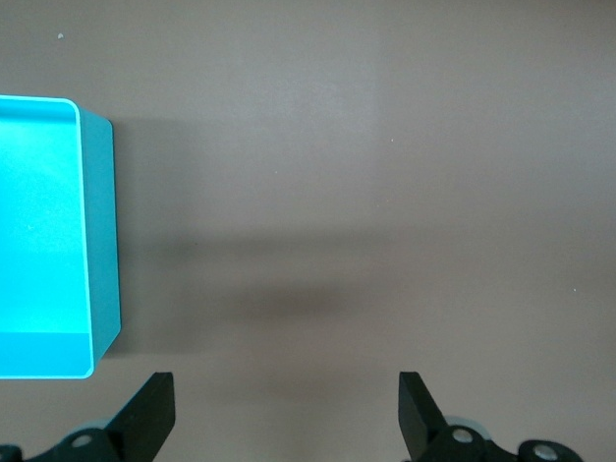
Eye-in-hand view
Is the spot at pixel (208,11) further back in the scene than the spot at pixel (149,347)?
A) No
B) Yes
A
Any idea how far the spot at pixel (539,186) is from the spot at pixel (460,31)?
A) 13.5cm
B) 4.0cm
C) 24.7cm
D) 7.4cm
C
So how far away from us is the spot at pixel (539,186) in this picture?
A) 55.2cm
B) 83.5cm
A
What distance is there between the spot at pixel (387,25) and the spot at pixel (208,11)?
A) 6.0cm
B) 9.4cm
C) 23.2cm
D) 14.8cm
C
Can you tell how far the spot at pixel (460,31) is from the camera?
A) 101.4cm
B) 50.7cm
B
